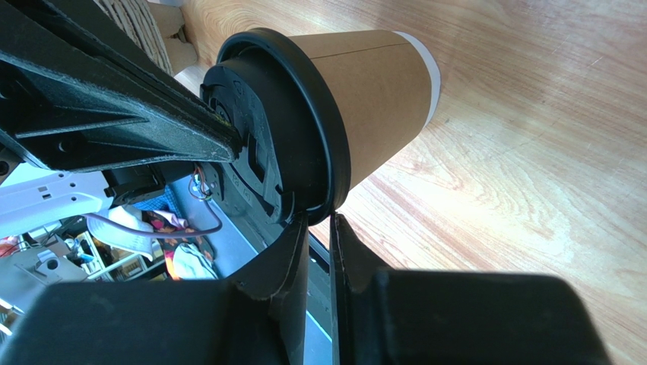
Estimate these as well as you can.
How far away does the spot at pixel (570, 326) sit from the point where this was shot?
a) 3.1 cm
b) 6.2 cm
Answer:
a)
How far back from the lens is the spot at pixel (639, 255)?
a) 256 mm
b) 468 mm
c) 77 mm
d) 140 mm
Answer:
d)
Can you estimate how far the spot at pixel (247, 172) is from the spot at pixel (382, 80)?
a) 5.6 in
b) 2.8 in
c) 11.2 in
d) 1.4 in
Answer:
b)
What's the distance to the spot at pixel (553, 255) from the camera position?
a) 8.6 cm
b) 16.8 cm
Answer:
b)
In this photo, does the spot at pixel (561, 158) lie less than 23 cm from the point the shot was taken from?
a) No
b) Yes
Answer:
b)
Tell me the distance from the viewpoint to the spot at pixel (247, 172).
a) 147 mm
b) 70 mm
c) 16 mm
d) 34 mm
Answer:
a)
